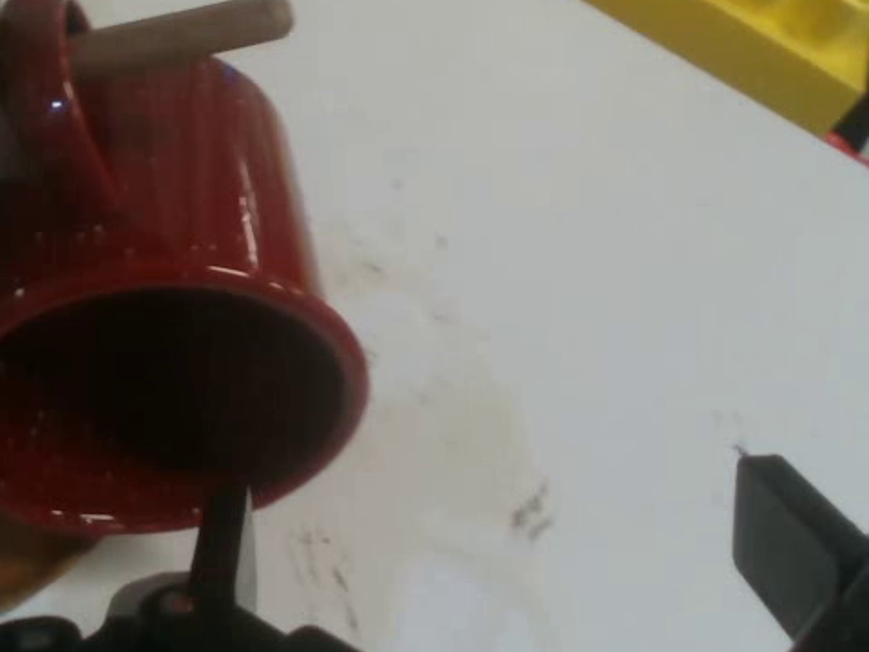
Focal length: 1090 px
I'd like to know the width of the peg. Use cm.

1

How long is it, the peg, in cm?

5

